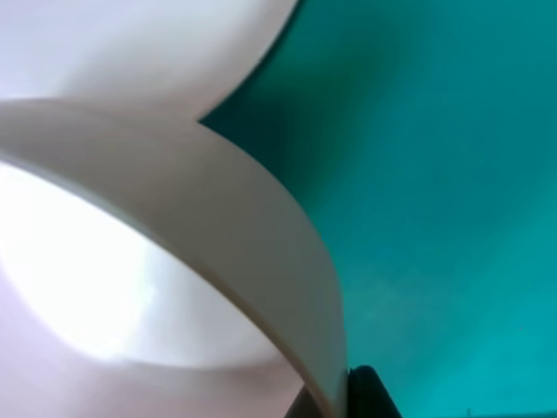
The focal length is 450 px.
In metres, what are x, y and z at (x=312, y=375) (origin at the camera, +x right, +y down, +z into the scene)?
(0.005, 0.026, 0.071)

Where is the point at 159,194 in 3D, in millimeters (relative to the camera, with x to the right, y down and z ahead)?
(-18, -2, 73)

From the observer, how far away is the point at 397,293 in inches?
6.59

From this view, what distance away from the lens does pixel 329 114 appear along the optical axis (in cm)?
14.9

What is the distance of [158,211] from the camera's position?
0.230 ft

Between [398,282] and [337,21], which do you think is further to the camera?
[398,282]

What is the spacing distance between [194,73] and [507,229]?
0.383 feet

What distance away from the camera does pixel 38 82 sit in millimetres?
158

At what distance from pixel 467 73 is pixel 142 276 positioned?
118 millimetres

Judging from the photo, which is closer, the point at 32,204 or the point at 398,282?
the point at 32,204

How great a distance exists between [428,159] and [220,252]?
99mm

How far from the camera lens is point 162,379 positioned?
15.1 centimetres

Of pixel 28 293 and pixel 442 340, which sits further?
pixel 442 340

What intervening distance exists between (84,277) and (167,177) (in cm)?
8.1

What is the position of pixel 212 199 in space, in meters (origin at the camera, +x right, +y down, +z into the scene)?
(-0.011, -0.001, 0.081)

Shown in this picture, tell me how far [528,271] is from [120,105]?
0.152 meters

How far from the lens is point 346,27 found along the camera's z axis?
0.139 m

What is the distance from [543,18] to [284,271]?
113mm

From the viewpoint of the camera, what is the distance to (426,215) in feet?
0.506

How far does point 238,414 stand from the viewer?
0.135 metres

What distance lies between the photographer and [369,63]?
141 millimetres
